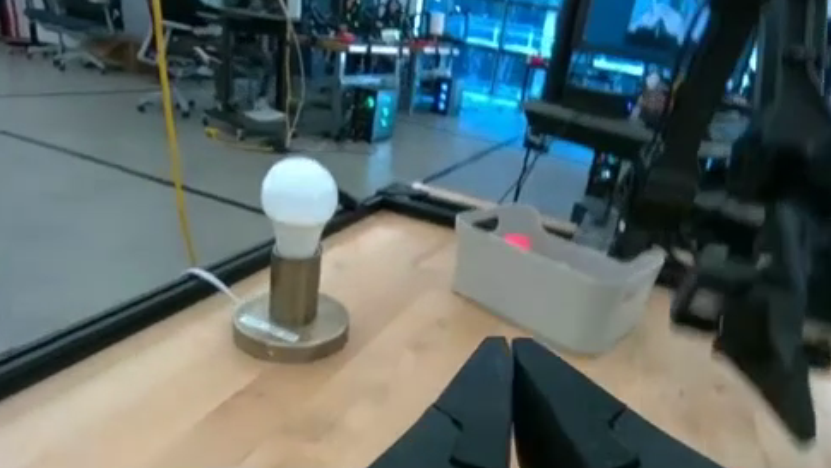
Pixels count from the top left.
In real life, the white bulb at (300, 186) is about 7.8 centimeters long.
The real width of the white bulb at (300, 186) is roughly 5.4 centimeters.
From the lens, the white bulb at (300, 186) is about 41.8 centimeters away.
